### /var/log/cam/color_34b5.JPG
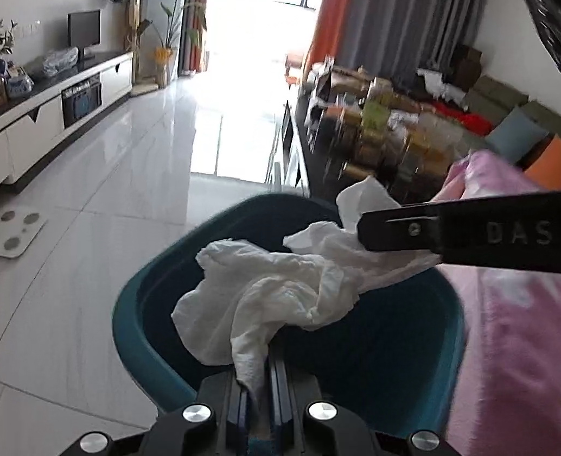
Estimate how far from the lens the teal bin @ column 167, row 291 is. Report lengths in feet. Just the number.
0.6
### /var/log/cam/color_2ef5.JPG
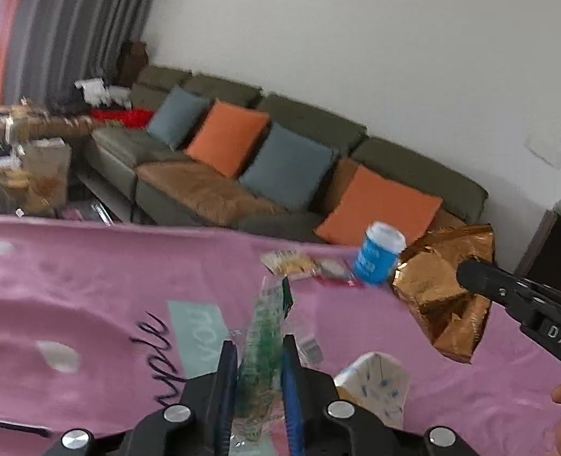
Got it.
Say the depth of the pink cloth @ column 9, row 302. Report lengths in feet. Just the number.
0.7
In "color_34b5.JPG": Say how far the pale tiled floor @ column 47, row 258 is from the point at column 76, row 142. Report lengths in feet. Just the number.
3.6
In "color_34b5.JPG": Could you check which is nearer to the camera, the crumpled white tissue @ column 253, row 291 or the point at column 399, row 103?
crumpled white tissue @ column 253, row 291
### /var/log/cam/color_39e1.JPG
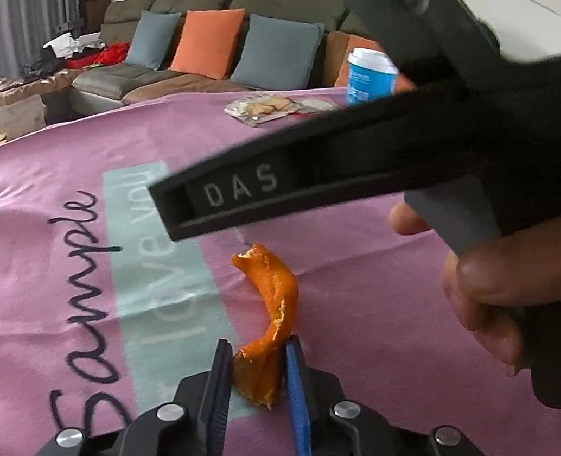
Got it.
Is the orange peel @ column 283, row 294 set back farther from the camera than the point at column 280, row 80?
no
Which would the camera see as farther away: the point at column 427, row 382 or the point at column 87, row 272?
point at column 87, row 272
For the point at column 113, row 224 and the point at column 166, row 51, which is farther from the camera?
point at column 166, row 51
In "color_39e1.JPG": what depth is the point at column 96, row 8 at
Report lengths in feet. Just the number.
8.1
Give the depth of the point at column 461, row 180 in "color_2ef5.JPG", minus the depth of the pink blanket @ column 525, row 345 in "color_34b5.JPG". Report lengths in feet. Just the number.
4.5
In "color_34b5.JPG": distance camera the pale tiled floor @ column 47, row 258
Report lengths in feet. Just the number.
3.3
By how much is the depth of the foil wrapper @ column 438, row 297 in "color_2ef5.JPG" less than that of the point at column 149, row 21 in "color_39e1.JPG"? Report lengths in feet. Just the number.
5.3
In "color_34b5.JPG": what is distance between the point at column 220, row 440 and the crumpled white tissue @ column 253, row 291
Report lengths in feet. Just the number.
0.2
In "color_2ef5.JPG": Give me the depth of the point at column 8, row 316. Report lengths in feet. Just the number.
0.6
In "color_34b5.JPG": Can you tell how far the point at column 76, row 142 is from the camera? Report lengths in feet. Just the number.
5.7
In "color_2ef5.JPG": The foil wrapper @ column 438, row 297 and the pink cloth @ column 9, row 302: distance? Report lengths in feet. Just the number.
1.1
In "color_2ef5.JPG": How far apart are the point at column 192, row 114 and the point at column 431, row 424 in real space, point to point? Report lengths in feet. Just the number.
7.2
